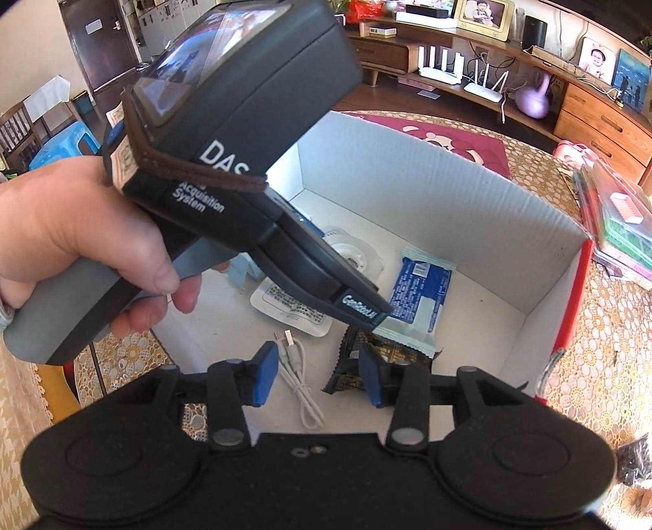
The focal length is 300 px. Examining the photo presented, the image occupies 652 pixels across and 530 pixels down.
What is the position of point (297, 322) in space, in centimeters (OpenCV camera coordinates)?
(-1.7, 3.5, 23.8)

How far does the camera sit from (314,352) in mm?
230

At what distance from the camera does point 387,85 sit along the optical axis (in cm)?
163.1

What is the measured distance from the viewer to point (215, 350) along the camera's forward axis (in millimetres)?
239

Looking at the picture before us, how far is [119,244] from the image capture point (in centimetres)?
8.0

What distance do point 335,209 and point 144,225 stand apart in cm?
24.9

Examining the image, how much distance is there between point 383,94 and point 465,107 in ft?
1.64

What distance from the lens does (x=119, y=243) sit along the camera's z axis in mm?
80

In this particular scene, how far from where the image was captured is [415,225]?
0.26m

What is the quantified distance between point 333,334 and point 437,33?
175.4cm

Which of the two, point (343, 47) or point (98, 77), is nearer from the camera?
point (343, 47)

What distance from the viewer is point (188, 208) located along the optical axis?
0.08 meters

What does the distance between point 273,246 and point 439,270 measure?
0.19 metres

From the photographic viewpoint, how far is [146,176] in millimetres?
65

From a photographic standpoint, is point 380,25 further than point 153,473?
Yes

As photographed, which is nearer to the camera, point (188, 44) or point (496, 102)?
point (188, 44)

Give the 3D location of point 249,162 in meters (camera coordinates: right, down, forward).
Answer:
(-0.019, -0.032, 0.077)

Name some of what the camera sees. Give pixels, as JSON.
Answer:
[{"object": "cable", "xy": [300, 387]}]
